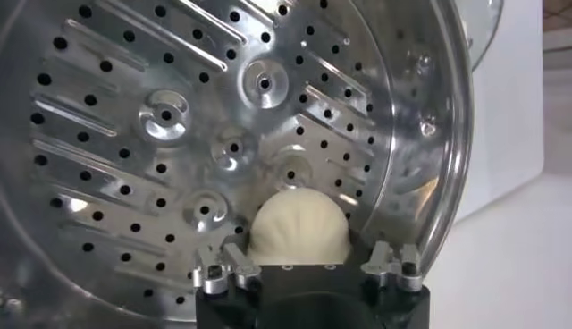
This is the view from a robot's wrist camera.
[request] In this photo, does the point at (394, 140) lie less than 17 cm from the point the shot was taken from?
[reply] no
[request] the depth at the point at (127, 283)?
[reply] about 21.2 cm
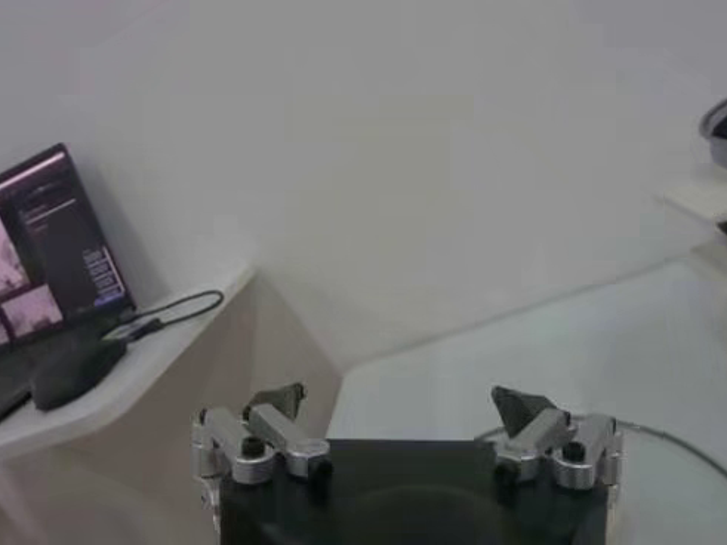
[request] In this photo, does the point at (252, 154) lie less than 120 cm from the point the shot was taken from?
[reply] yes
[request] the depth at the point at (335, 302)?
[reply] about 73.1 cm
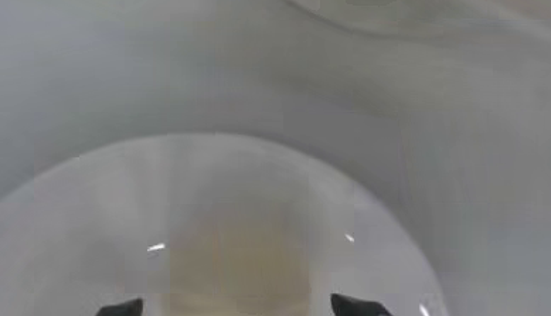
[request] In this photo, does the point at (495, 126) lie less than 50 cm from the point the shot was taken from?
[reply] yes
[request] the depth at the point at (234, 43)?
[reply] about 26.8 cm
